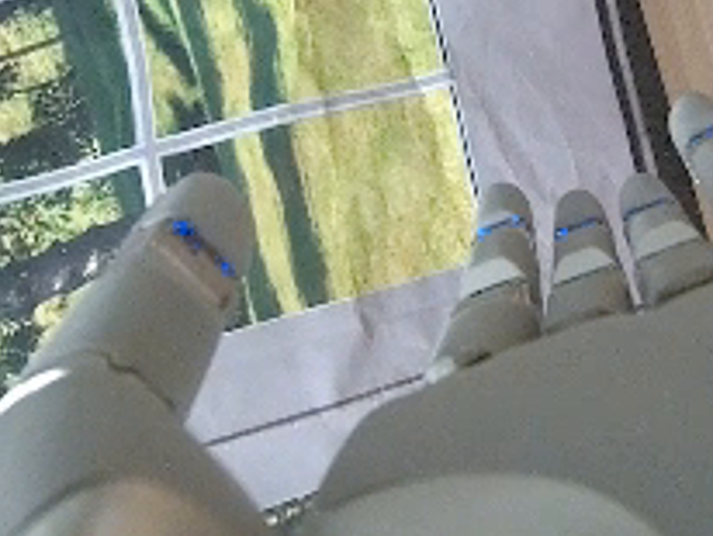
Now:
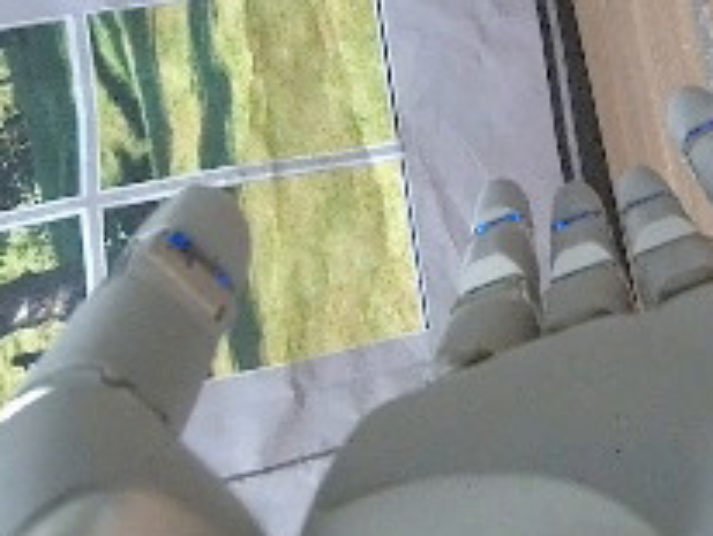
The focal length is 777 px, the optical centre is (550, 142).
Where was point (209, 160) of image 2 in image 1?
[261, 101]
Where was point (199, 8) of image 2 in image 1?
out of view
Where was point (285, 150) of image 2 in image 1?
[335, 85]
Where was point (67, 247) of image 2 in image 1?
[130, 197]
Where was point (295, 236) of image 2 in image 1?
[352, 171]
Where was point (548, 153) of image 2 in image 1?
[599, 69]
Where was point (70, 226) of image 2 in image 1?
[131, 177]
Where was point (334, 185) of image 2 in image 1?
[385, 117]
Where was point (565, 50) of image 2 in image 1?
out of view
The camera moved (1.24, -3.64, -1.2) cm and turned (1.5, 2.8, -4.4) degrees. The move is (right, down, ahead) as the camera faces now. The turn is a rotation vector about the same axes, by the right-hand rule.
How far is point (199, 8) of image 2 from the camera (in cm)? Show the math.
Match in image 1: out of view, so can't triangulate
Depth by eye ≈ 51.1 cm
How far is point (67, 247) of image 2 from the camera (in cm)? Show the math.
Match in image 1: (130, 197)
Lens distortion: small, but non-square pixels can throw off triangulation
Depth by eye ≈ 48.1 cm
